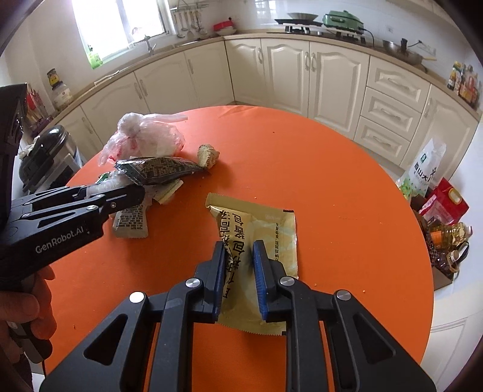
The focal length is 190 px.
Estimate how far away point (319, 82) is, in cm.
101.5
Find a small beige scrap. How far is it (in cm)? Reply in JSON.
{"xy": [208, 155], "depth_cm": 19.9}
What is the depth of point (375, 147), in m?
1.02
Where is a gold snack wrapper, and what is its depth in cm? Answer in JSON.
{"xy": [244, 222], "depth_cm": 13.2}
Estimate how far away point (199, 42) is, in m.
1.11
